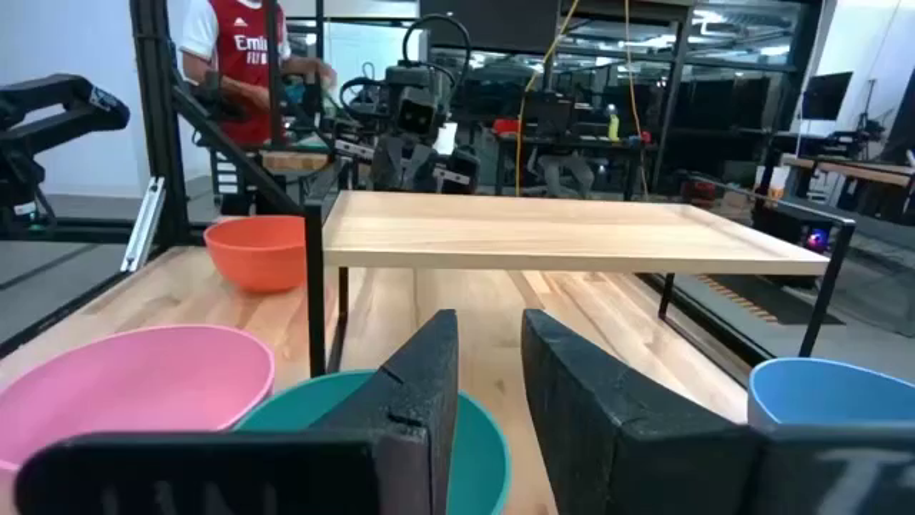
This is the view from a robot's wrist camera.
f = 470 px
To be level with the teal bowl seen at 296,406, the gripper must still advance 0.124 metres.
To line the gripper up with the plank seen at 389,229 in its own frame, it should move 0.060 metres left and 0.051 metres down.
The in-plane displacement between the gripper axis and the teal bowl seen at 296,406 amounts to 0.100 metres left and 0.117 metres down.
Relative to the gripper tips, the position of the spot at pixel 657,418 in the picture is lower.
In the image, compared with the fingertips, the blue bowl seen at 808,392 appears lower.
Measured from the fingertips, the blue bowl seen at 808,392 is 0.229 metres away.
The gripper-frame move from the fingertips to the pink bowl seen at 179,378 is 0.214 metres left, 0.149 metres down and 0.196 metres forward.
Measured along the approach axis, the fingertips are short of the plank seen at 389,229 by 0.253 metres.
